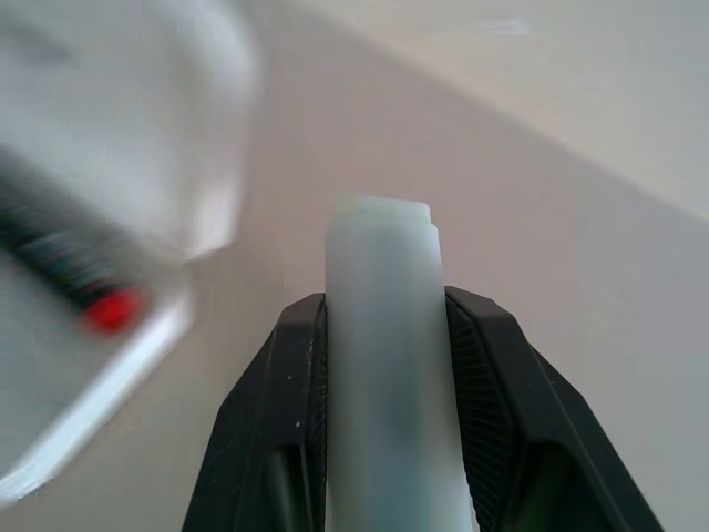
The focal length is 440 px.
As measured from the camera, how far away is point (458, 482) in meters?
0.076

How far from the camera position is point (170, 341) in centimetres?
15.3

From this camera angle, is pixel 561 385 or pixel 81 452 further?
pixel 81 452

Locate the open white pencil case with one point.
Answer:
[134,145]

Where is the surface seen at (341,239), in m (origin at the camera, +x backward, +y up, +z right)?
(-0.094, 0.006, -0.002)

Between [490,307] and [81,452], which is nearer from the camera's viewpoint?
[490,307]

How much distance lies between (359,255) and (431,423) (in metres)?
0.035

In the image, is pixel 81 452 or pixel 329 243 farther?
pixel 81 452

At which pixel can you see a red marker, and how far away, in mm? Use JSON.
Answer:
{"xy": [78, 293], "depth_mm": 155}

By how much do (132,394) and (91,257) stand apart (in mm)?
54

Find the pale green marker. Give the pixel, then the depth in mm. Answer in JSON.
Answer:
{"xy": [382, 367], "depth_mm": 81}

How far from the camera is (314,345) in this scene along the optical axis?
69 mm

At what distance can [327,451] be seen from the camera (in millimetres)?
78

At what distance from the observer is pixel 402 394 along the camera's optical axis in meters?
0.079

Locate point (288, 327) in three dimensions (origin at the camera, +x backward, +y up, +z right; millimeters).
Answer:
(-73, -10, -10)

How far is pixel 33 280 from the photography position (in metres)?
0.154

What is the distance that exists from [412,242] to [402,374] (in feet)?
0.093

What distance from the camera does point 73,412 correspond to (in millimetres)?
131

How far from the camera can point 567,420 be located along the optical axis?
5.9cm

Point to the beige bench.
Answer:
[576, 255]
